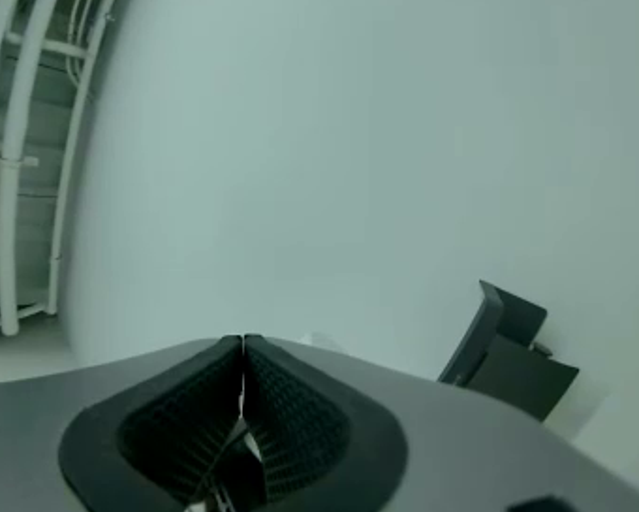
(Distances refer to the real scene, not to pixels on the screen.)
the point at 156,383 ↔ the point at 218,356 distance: 0.027 m
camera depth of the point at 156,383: 0.069 m
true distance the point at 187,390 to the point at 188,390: 0.001 m
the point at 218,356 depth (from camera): 0.095 m
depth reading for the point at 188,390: 0.078 m
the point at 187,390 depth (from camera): 0.077 m
